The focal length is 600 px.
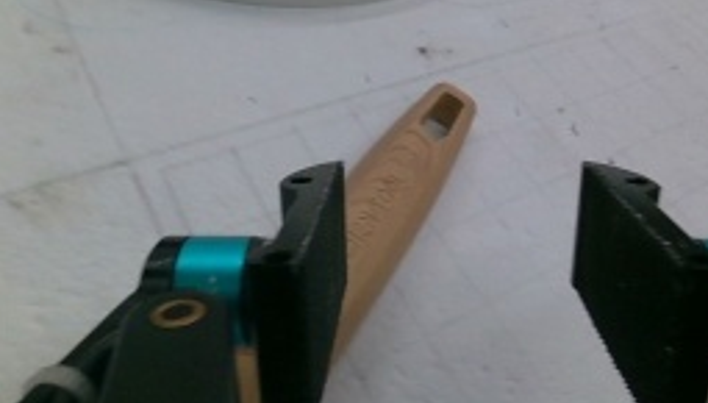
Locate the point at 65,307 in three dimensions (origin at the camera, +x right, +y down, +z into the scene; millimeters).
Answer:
(-64, 23, 140)

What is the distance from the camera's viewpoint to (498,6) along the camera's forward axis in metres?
0.24

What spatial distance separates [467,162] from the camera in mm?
185

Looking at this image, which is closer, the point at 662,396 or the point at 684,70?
the point at 662,396

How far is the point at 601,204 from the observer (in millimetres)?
98

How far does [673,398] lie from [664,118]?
168mm

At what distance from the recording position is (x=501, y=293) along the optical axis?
0.16m

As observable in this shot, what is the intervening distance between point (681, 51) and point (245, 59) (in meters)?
0.18

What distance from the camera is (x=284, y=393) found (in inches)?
3.06

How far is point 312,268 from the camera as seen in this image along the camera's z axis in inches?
3.11

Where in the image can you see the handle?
(409,176)

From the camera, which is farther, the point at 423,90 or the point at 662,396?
the point at 423,90

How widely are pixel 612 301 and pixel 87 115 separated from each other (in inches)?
5.69

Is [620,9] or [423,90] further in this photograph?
[620,9]

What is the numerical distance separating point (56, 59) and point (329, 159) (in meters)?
0.09

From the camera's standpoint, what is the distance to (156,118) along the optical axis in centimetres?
17.6

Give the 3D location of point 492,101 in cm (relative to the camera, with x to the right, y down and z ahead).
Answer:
(4.8, -3.4, 20.4)

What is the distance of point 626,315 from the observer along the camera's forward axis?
0.09 meters
